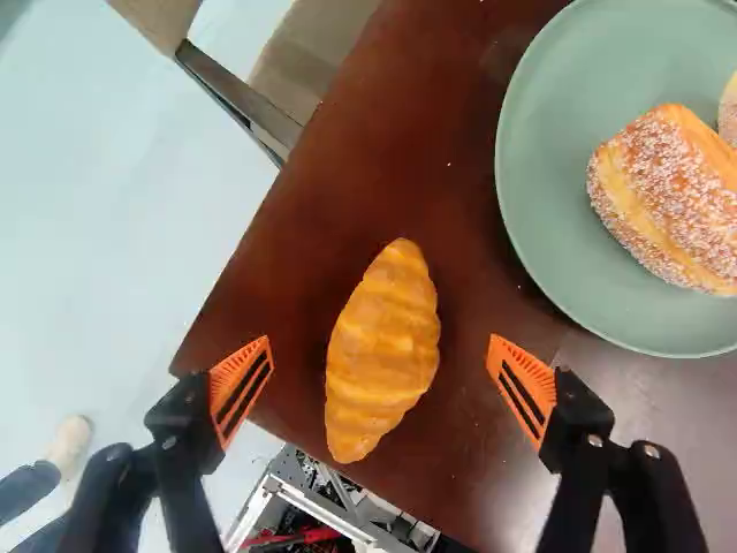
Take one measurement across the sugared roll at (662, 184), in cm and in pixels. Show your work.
Physical size ≈ 10.2 cm
Edge pixels: (662, 105), (662, 278)
Apparent size = 278 - 105 = 173 px
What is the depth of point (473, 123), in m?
0.193
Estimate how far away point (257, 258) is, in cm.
19.6
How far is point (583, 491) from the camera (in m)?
0.087
